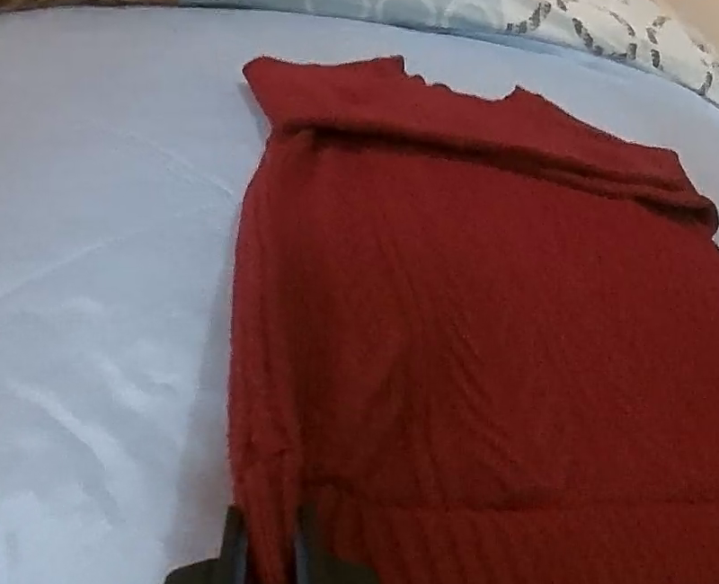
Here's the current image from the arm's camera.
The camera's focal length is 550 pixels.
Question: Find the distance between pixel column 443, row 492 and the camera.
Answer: 171mm

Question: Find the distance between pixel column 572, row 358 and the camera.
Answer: 242mm

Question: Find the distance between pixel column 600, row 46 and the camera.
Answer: 813mm

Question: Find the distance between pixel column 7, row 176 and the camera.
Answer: 318mm

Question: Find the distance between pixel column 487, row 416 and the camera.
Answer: 200mm

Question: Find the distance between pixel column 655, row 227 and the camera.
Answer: 380mm

